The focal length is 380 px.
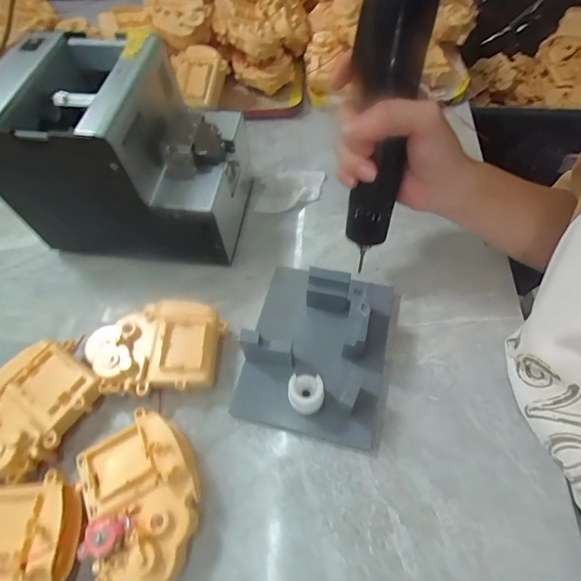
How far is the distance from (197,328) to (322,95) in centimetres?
34.8

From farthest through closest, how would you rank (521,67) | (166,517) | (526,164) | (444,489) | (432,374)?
(521,67) → (526,164) → (432,374) → (444,489) → (166,517)

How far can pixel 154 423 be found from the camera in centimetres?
26.9

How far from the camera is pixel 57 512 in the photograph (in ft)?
0.795

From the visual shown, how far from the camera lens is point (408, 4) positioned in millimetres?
208

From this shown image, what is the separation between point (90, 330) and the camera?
0.343m

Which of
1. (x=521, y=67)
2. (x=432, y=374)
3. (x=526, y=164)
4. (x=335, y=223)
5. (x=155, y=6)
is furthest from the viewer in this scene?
(x=521, y=67)

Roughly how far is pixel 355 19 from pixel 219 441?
487 millimetres

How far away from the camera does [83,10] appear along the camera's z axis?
744 mm

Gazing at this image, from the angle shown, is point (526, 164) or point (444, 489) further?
point (526, 164)

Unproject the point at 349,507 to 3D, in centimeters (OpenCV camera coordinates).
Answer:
(4.0, 14.9, 26.1)

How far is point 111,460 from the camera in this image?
0.258 m

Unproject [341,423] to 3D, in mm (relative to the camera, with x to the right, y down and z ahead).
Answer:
(38, 98, 281)

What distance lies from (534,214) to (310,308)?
191 mm

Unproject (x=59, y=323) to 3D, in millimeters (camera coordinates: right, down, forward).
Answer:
(-212, 31, 347)

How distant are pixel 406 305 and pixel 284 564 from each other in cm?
21.6

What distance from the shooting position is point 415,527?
25.3 centimetres

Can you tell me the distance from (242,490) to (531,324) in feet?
0.778

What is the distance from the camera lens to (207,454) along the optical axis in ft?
0.933

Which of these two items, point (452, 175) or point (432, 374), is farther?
point (432, 374)

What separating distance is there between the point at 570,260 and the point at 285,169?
0.286 meters

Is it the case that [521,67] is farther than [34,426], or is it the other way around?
[521,67]

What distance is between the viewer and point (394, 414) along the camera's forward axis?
11.46 inches
